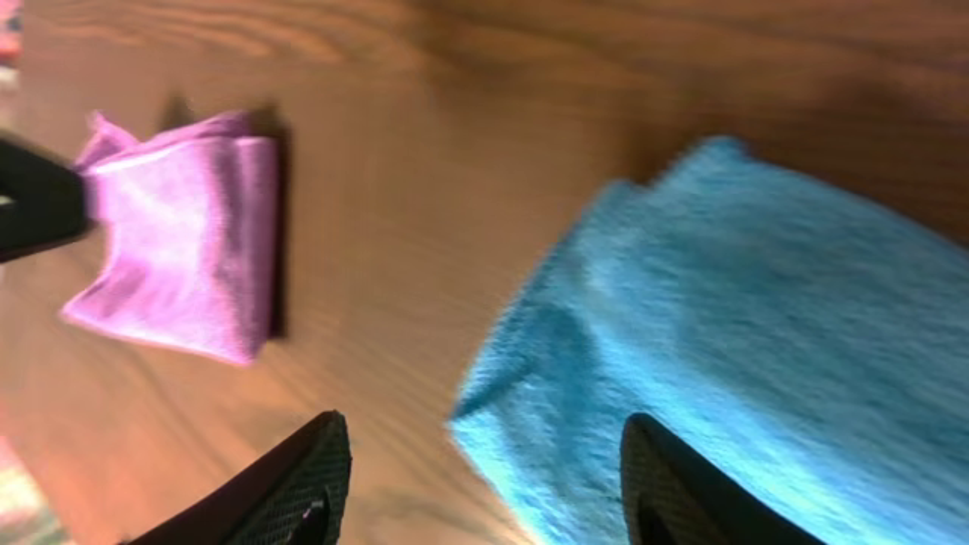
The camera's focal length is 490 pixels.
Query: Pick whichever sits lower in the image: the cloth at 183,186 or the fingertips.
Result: the fingertips
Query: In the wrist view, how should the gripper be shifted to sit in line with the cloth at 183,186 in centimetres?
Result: 15.8 centimetres to the left; 0.4 centimetres up
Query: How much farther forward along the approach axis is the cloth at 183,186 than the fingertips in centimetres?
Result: 18.1 centimetres
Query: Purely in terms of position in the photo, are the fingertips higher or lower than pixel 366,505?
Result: higher
